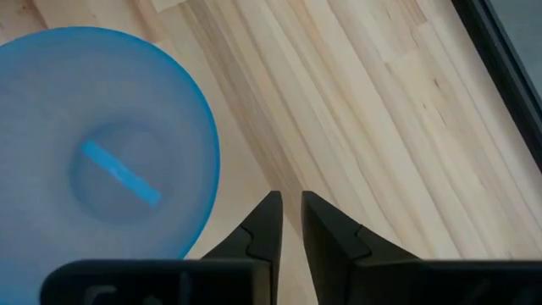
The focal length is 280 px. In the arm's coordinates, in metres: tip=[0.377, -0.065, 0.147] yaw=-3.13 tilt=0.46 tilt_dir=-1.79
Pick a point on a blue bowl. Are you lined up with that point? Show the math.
Blue bowl: at (101, 145)
Spot straight below the gripper: (262, 187)
Gap right in the picture ≈ -0.138 m
Gap up in the picture ≈ 0.036 m
Picture right, in the arm's axes = (cos(yaw), sin(yaw)) = (cos(-3.13), sin(-3.13)) = (-1.000, -0.012)
Picture up, in the arm's axes = (-sin(yaw), cos(yaw)) = (0.012, -1.000)
Move = gap right · picture right + gap up · picture up = -0.138 · (-1.000, -0.012) + 0.036 · (0.012, -1.000) = (0.138, -0.034) m
Target = tip + move = (0.377, -0.065) + (0.138, -0.034) = (0.515, -0.099) m
Length of the move = √(0.138² + (-0.034)²) = 0.142 m
Lined up (within 0.02 m)? 0.142 ≥ 0.02, so no
